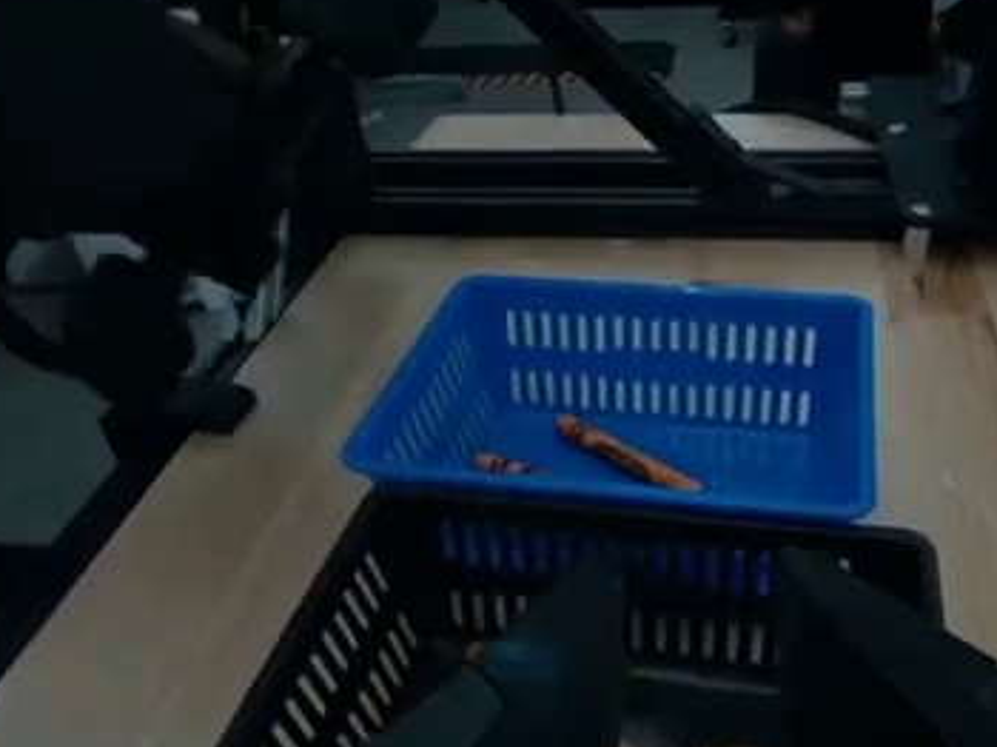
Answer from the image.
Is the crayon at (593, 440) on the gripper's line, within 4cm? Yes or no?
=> No.
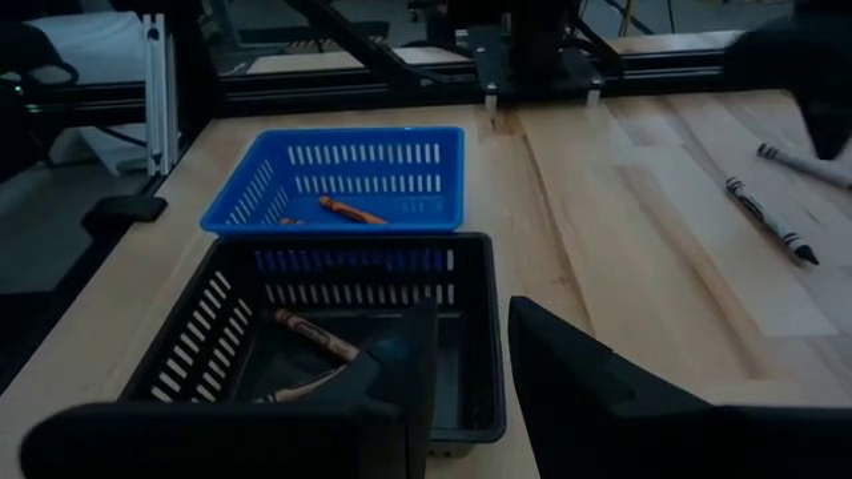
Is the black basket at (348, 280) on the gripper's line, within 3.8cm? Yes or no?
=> No.
